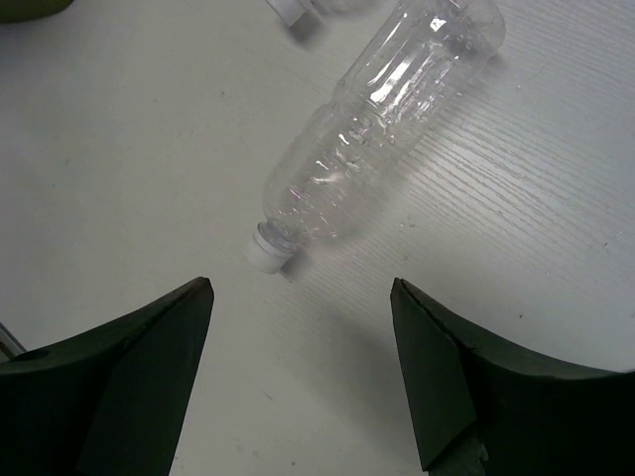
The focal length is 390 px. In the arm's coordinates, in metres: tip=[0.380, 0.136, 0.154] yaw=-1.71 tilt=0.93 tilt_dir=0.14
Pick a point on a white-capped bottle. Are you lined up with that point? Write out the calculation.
White-capped bottle: pixel (433, 44)
Where the gripper would land, going straight down: (375, 265)
Gap right in the image ≈ 0.040 m
Gap up in the image ≈ 0.149 m
Image right, in the arm's axes = (cos(yaw), sin(yaw)) = (cos(-1.71), sin(-1.71)) = (-0.139, -0.990)
Image up, in the arm's axes = (-sin(yaw), cos(yaw)) = (0.990, -0.139)
Move = gap right * image right + gap up * image up = 0.040 * (-0.139, -0.990) + 0.149 * (0.990, -0.139) = (0.142, -0.060) m
Goal = tip + move = (0.380, 0.136) + (0.142, -0.060) = (0.522, 0.076) m
Length of the move = sqrt(0.142^2 + (-0.060)^2) = 0.154 m
Lined up (within 0.02 m)? 0.154 >= 0.02, so no
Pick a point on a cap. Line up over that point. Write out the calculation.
Cap: pixel (263, 255)
Where the gripper would land, going straight down: (375, 265)
Gap right in the image ≈ -0.069 m
Gap up in the image ≈ 0.008 m
Image right, in the arm's axes = (cos(yaw), sin(yaw)) = (cos(-1.71), sin(-1.71)) = (-0.139, -0.990)
Image up, in the arm's axes = (-sin(yaw), cos(yaw)) = (0.990, -0.139)
Move = gap right * image right + gap up * image up = -0.069 * (-0.139, -0.990) + 0.008 * (0.990, -0.139) = (0.018, 0.067) m
Goal = tip + move = (0.380, 0.136) + (0.018, 0.067) = (0.398, 0.203) m
Length of the move = sqrt(0.018^2 + 0.067^2) = 0.069 m
Lined up to begin with (within 0.02 m)? 0.069 >= 0.02, so no
